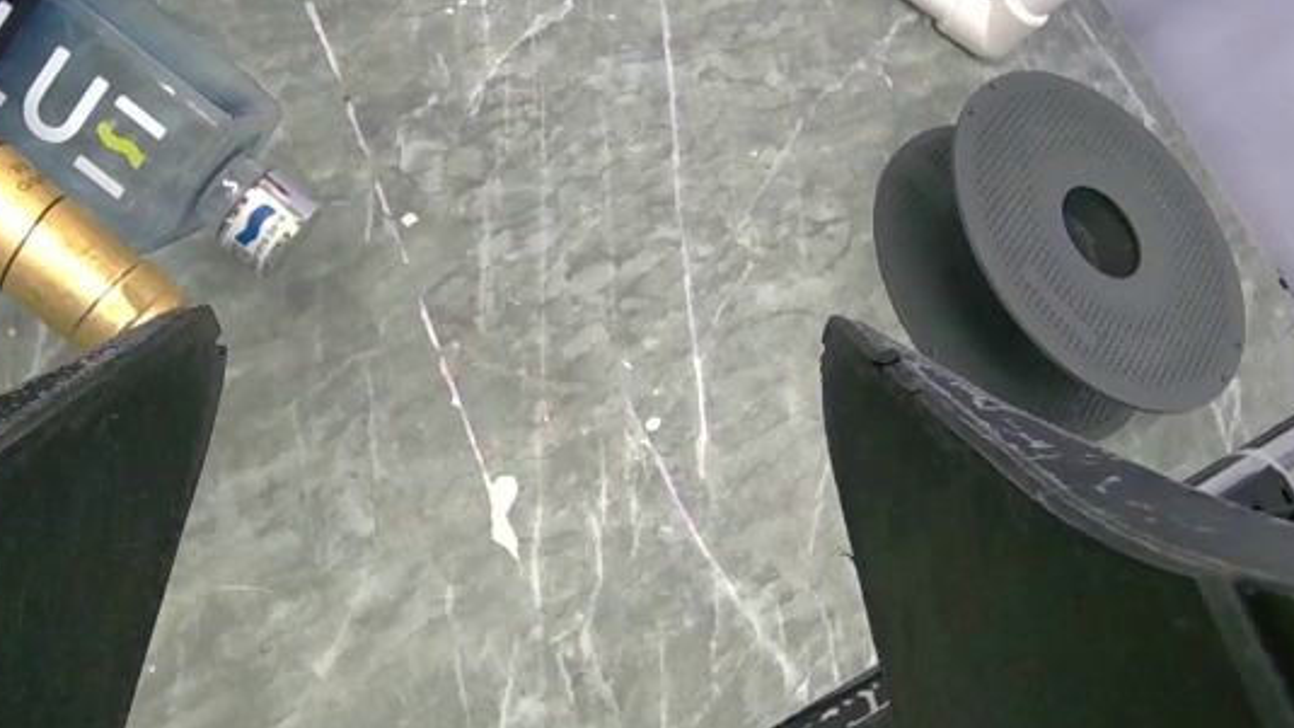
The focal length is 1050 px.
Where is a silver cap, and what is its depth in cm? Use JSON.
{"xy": [274, 209], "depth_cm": 34.9}
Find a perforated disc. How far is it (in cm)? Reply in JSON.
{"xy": [1101, 250], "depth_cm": 56.7}
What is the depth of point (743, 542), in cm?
46.2
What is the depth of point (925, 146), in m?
0.621
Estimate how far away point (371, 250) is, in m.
0.454
